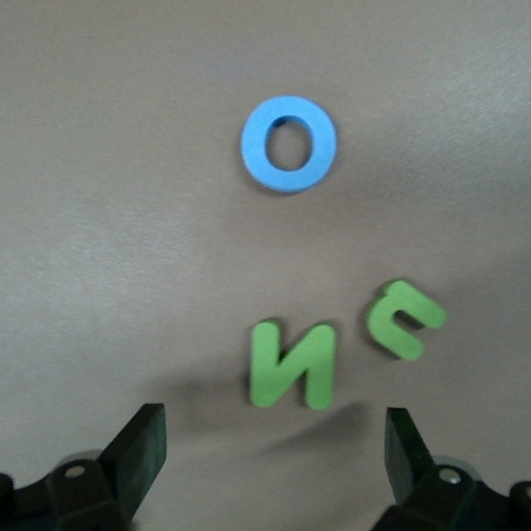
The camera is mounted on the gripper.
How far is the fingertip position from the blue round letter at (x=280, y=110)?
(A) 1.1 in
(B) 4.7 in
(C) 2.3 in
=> B
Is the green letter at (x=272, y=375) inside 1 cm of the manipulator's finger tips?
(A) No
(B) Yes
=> A
